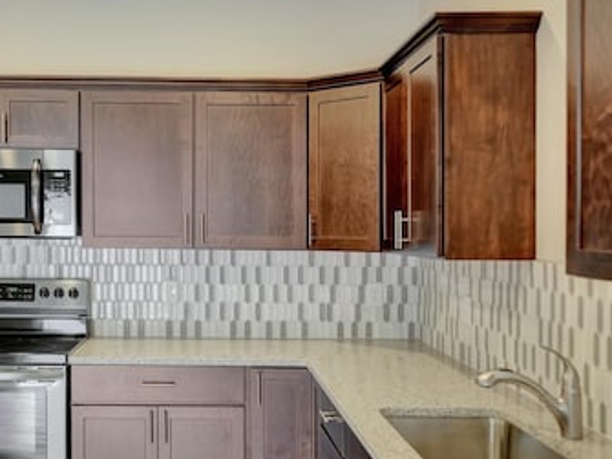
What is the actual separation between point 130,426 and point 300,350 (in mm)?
841

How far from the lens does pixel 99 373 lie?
10.4 ft

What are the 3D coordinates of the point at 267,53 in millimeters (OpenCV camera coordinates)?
(-202, -896, 3900)

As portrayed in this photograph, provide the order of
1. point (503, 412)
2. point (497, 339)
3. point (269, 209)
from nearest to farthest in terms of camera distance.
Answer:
1. point (503, 412)
2. point (497, 339)
3. point (269, 209)

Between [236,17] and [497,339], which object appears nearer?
[497,339]

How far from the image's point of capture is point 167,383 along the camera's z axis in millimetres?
3215

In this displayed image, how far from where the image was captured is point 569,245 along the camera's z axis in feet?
5.46

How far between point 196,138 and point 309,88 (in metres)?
0.57

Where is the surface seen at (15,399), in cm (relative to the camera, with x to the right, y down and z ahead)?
(-123, 72, 308)

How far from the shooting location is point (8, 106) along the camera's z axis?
337 centimetres

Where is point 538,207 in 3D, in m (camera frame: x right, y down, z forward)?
(0.75, -0.07, 2.60)

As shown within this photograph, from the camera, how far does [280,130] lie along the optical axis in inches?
140

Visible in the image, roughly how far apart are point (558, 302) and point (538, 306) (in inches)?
5.4

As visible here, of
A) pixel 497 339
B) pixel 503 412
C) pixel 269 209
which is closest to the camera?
pixel 503 412

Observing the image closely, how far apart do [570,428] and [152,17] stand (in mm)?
2755

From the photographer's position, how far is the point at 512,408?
96.9 inches

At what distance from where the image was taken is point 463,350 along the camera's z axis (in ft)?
10.7

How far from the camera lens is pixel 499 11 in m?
2.82

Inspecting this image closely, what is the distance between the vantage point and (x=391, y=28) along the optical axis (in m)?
3.98

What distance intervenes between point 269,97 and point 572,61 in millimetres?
2063

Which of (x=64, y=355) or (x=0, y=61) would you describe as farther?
(x=0, y=61)

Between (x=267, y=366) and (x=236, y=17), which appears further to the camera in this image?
(x=236, y=17)

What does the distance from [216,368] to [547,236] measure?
57.9 inches
